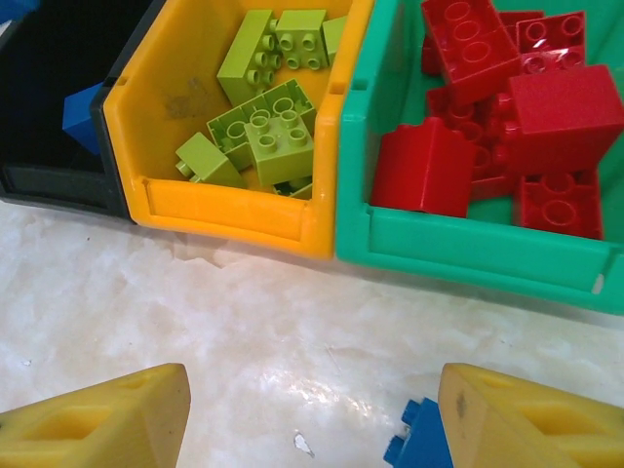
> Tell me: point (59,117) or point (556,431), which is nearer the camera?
Of point (59,117) and point (556,431), the shallower in depth is point (556,431).
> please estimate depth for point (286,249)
Measured from the camera, point (286,249) is 18.9 centimetres away.
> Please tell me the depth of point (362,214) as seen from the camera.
Looking through the camera, point (362,214) is about 16.3 centimetres away.
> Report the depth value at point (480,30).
In camera coordinates, point (480,30) has a depth of 19.0 centimetres.
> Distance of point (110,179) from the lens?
Looking through the camera, point (110,179) is about 20.9 centimetres away.
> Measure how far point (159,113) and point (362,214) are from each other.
As the crow flies, point (159,113) to point (362,214) is 13.1 centimetres.
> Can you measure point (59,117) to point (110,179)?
Going straight from point (59,117) to point (110,179) covers 11.9 centimetres.
